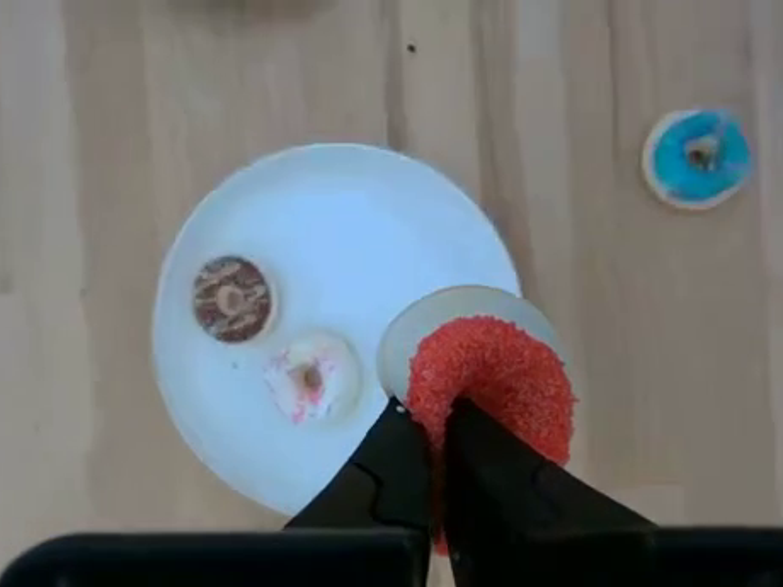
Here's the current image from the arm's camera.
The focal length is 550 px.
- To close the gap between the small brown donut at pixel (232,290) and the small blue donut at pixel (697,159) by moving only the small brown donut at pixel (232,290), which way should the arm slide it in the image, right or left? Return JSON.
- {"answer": "right"}
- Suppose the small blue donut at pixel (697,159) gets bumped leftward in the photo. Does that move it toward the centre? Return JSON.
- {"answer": "yes"}
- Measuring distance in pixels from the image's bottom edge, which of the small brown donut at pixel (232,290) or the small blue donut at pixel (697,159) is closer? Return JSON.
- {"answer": "the small brown donut"}
